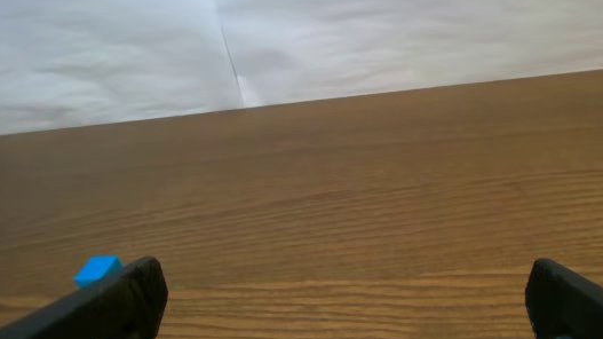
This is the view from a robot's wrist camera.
### fingertips to the blue cube, forward component along the approach axis only?
17.1 cm.

### Lateral offset, tool tip to the blue cube?
Left 21.9 cm.

